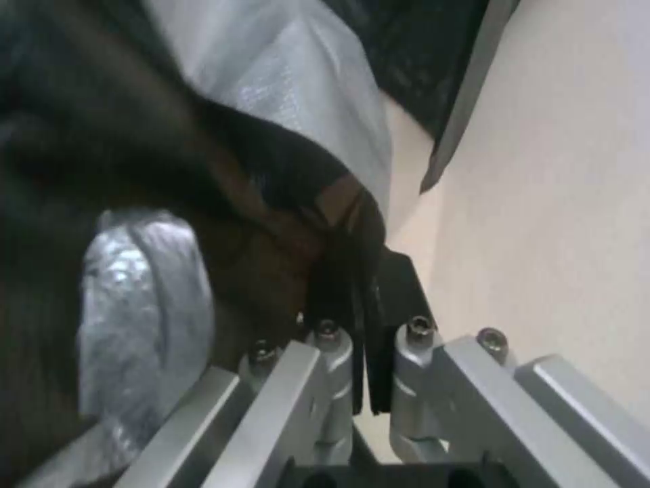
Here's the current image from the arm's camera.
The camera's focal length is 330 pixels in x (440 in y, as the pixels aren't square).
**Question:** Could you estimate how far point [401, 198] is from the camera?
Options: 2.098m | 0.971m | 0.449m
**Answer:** 0.449m

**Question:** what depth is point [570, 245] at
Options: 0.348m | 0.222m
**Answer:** 0.348m

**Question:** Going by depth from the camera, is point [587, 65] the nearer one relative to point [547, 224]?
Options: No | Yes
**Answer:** Yes

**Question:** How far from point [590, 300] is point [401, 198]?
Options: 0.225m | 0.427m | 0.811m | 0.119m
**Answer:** 0.225m

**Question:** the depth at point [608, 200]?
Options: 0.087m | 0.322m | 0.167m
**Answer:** 0.322m

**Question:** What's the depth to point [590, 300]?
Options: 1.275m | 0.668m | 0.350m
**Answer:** 0.350m

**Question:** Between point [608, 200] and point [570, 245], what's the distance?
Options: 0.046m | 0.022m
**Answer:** 0.046m

